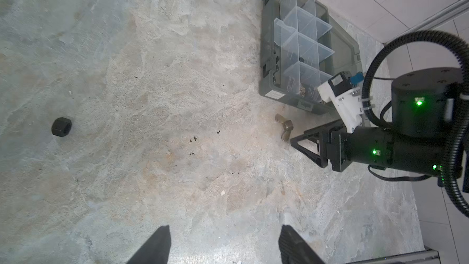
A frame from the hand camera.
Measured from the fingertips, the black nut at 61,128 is 24.6cm away.
